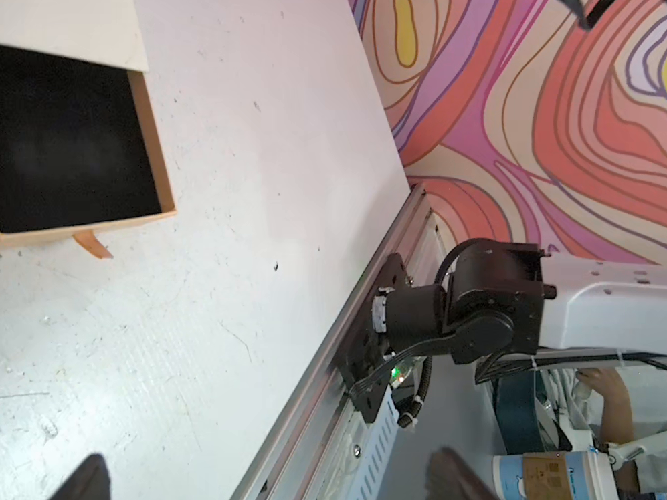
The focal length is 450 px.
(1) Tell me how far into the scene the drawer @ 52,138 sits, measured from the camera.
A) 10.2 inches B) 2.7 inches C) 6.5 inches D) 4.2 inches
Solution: C) 6.5 inches
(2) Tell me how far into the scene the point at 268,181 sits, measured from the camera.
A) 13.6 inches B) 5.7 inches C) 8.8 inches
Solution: A) 13.6 inches
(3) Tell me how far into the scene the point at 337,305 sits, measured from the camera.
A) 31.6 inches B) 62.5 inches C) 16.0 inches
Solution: C) 16.0 inches
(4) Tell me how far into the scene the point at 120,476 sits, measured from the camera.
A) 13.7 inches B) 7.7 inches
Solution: B) 7.7 inches
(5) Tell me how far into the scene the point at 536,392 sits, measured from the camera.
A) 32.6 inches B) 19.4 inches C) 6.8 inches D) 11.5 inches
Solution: A) 32.6 inches
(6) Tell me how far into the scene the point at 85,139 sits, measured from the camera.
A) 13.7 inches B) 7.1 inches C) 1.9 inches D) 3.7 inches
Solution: B) 7.1 inches
